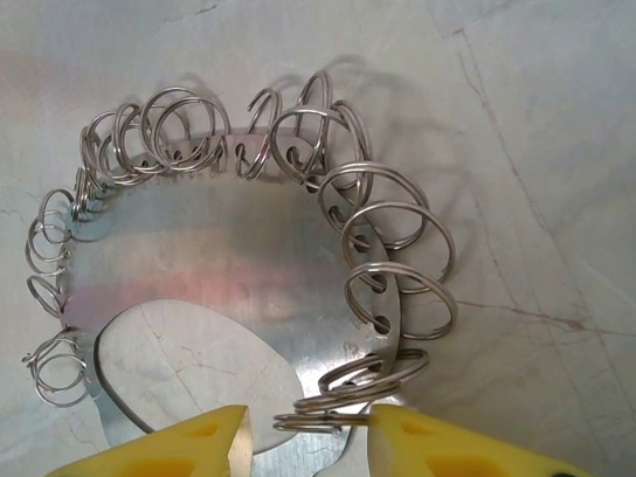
what is distance of the spot at pixel (91, 422) to the camera
(Unit: millimetres) Roughly is fine.
Answer: 192 mm
If I'm looking through this camera, how far away is the spot at pixel (479, 157) in millimetres? Roughly is fine.
Answer: 88 mm
what is distance between the spot at pixel (291, 227) and the spot at pixel (489, 415)
(Unit: millimetres) Roughly is fine.
Answer: 62 mm
distance from camera to the spot at pixel (489, 415) in millimetres? Roughly is fine.
Answer: 88 mm
Going by depth from the camera, is the spot at pixel (337, 81) the nearer one relative to the spot at pixel (54, 247)? Write 1 for yes and 0 for no.
Answer: 1
The spot at pixel (371, 315): less than 60 mm from camera? Write 1 for yes and 0 for no.
Answer: 0
